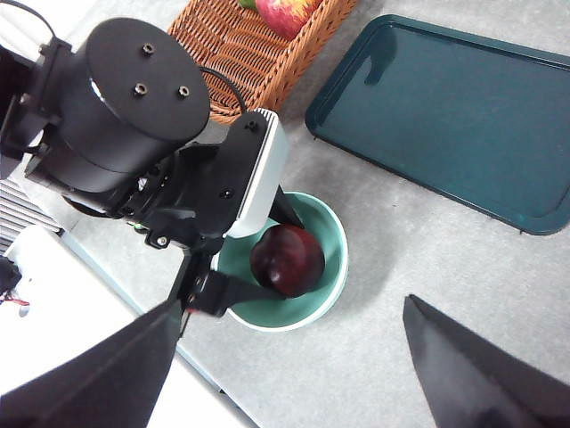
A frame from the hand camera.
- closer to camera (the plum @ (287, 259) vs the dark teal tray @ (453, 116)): plum
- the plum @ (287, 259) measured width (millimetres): 59
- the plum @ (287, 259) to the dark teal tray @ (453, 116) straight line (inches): 8.4
